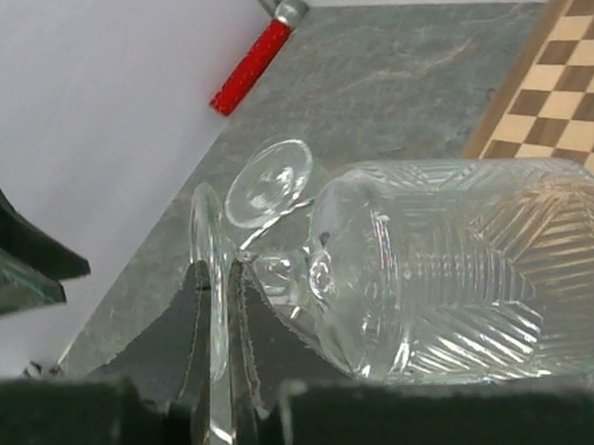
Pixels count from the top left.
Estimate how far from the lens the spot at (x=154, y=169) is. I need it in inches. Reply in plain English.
The spot at (x=154, y=169) is at a depth of 36.9 in.
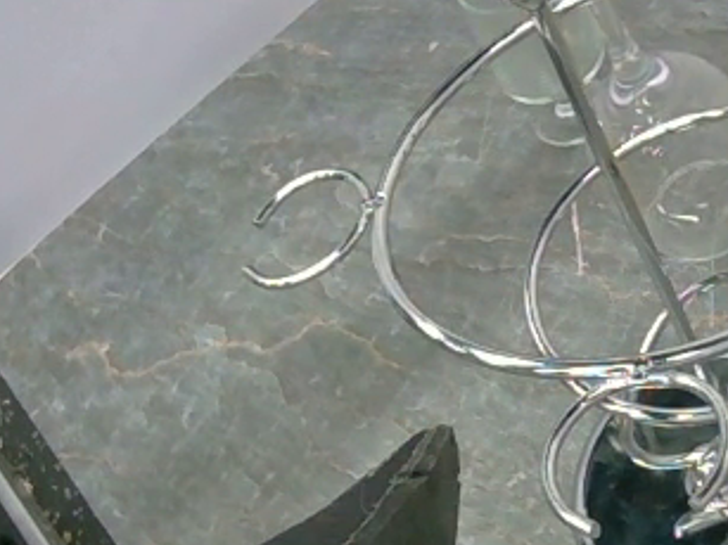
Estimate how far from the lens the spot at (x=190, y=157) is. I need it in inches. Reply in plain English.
The spot at (x=190, y=157) is at a depth of 32.4 in.
